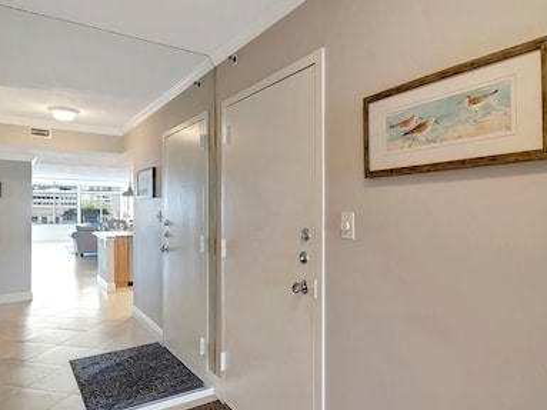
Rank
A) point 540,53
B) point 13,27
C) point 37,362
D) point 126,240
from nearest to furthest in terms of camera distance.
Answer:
1. point 540,53
2. point 13,27
3. point 37,362
4. point 126,240

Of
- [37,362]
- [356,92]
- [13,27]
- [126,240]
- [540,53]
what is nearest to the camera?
[540,53]

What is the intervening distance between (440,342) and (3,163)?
11.9 ft

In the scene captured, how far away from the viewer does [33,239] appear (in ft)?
11.2

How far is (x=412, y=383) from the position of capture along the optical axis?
134 centimetres

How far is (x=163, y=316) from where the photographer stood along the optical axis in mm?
3388

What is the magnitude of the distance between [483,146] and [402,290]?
57 centimetres

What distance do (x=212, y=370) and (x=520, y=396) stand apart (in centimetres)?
209

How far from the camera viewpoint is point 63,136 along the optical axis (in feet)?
14.0

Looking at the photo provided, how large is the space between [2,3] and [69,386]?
2470 mm

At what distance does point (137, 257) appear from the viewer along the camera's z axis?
13.1 feet

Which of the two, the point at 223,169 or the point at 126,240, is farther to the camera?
the point at 126,240

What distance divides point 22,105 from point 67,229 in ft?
7.75

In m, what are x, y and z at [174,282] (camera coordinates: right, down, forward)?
(-0.86, 0.68, 3.20)

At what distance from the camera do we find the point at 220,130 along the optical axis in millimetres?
2569

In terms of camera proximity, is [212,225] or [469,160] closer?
[469,160]

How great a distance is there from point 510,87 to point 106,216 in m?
6.35

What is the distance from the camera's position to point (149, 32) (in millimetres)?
2368

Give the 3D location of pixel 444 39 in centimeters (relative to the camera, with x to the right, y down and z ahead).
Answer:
(56, -54, 125)

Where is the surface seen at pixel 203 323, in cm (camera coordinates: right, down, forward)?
(-54, 91, 279)

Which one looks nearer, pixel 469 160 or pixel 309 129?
pixel 469 160

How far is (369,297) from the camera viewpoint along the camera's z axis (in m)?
1.51

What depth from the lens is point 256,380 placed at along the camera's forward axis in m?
2.17
